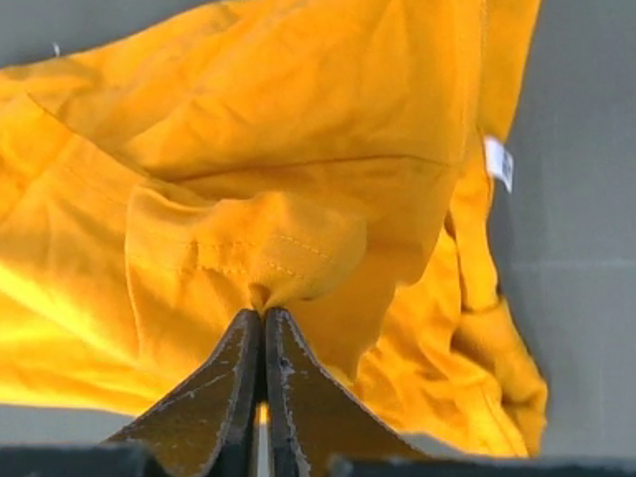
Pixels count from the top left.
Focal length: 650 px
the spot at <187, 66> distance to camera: 0.271 metres
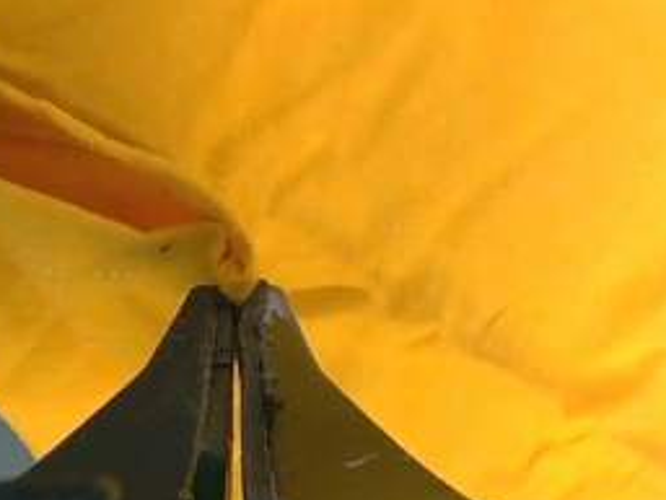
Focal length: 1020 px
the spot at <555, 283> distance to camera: 0.218 metres
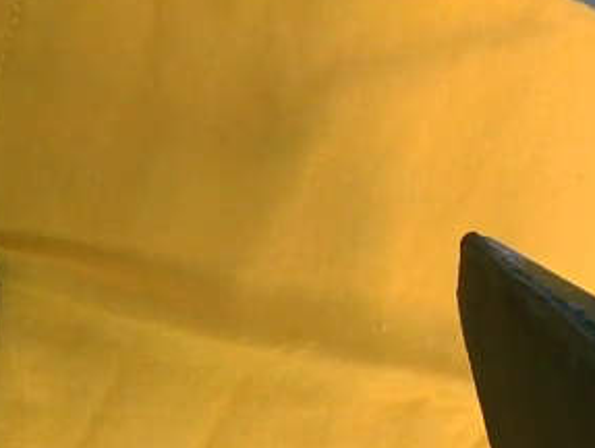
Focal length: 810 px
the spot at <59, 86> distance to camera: 0.151 metres
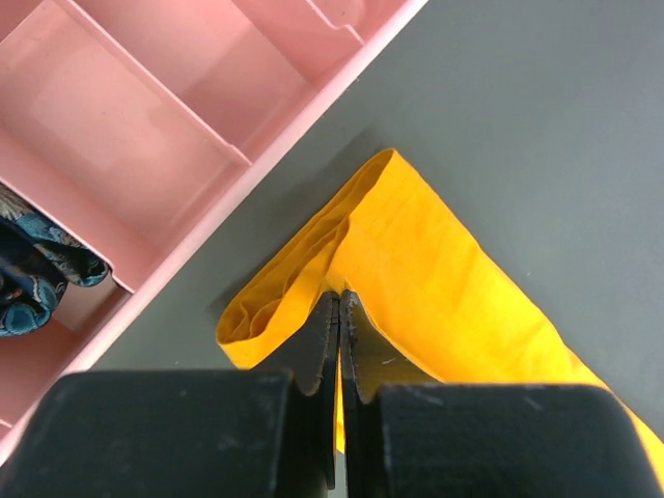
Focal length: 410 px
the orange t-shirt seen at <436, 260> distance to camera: 0.230 metres
